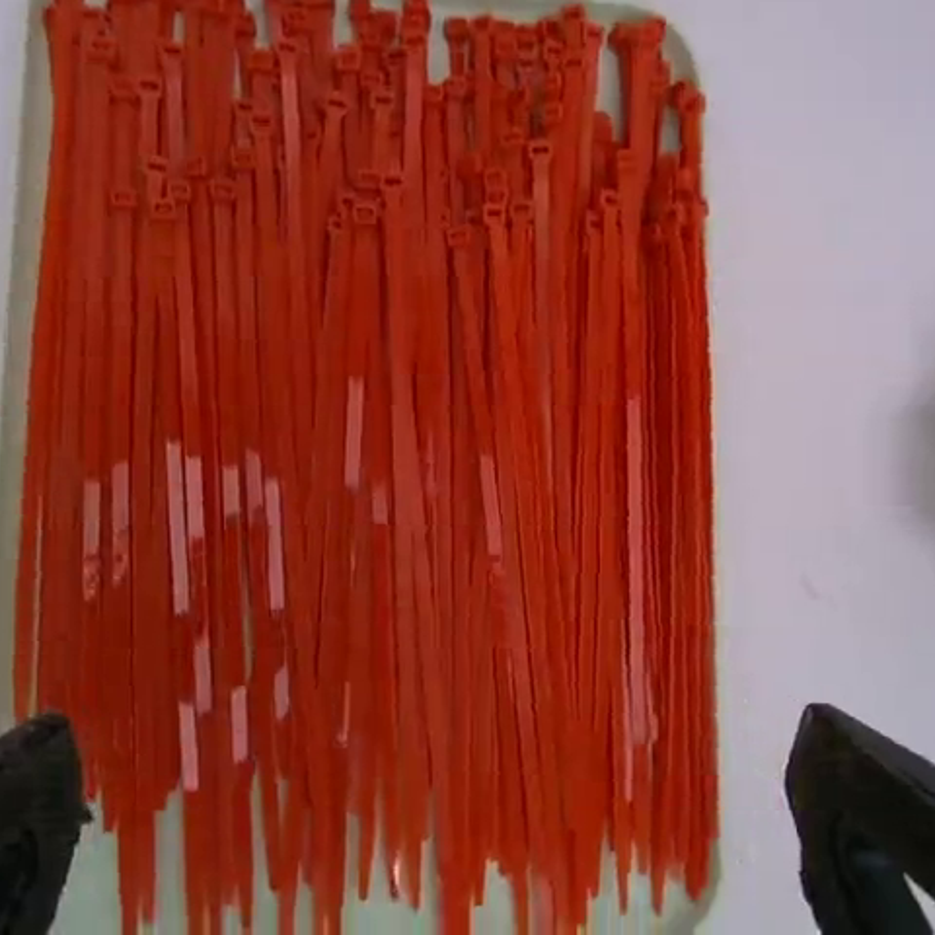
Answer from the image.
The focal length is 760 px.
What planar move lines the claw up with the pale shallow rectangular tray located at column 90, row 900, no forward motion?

11.6 cm left; 16.7 cm down

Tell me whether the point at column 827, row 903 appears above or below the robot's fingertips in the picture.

below

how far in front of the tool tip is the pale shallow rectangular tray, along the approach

9.4 cm

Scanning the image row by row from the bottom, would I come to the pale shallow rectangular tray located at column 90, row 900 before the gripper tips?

yes

